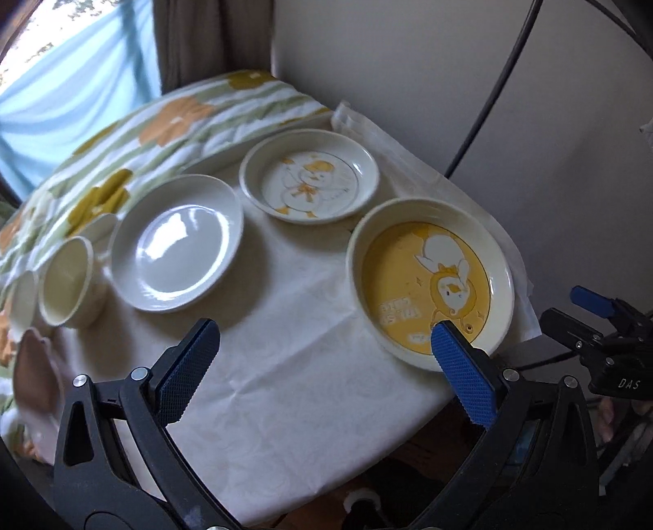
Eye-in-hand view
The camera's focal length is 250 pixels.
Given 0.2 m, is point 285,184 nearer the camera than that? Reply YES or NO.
NO
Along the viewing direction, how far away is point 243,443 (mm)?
163 mm
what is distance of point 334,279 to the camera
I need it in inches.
10.0 in
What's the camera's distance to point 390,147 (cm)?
30.5 cm
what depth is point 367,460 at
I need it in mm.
163 mm
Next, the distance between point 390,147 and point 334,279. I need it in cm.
19.0 cm
